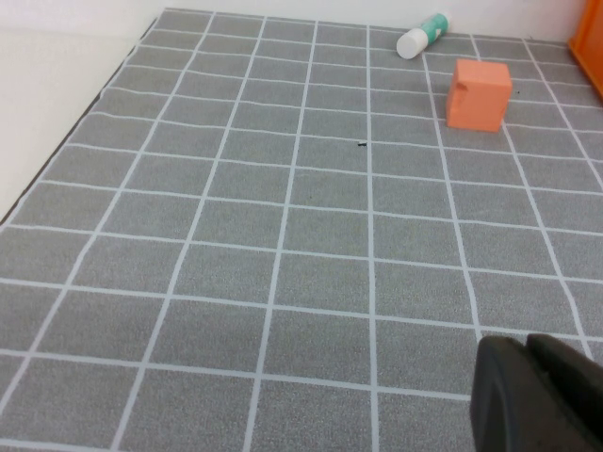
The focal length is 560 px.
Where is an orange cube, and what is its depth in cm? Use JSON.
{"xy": [480, 88], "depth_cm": 39.7}
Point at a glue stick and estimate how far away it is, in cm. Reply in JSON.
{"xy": [415, 41], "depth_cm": 50.0}
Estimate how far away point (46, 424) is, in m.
0.226
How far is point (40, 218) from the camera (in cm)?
32.1
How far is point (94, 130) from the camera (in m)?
0.395
